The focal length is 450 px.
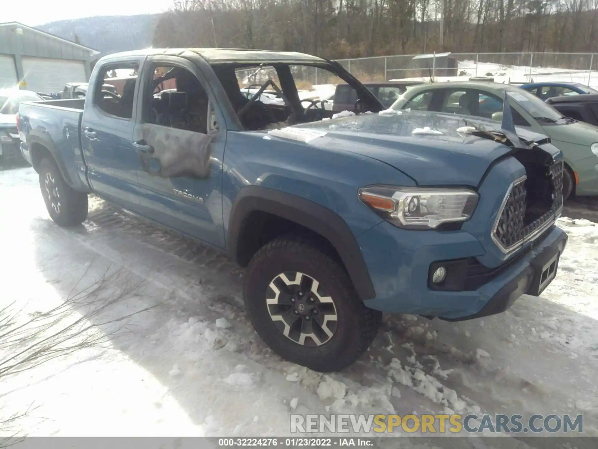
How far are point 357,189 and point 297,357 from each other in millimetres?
1138

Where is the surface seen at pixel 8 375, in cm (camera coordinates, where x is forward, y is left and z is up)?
(271, 173, -90)

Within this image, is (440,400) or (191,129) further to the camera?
(191,129)

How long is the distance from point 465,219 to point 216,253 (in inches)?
112

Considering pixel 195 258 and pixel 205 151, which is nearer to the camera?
pixel 205 151

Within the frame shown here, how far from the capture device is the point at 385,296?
2303mm

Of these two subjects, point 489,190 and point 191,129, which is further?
point 191,129

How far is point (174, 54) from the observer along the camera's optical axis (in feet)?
11.5

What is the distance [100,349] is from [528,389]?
267 cm

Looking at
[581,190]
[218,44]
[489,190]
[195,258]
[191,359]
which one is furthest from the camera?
[218,44]

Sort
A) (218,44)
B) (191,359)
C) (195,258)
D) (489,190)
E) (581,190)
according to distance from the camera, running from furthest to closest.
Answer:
1. (218,44)
2. (581,190)
3. (195,258)
4. (191,359)
5. (489,190)

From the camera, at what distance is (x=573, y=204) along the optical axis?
20.4ft

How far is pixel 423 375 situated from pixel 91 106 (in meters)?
3.78

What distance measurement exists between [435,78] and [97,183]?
2465 centimetres

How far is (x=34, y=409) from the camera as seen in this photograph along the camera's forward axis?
8.06 feet

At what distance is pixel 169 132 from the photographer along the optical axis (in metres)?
3.38

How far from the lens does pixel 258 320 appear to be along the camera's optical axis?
2.88 m

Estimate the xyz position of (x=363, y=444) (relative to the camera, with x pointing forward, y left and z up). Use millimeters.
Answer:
(2297, -329, -1112)

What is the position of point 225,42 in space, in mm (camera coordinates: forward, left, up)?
(36406, 5885, 14581)

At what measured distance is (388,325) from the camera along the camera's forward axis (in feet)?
10.8

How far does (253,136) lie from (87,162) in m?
2.37

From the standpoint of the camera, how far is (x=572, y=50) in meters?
39.5

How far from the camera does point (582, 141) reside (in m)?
5.85
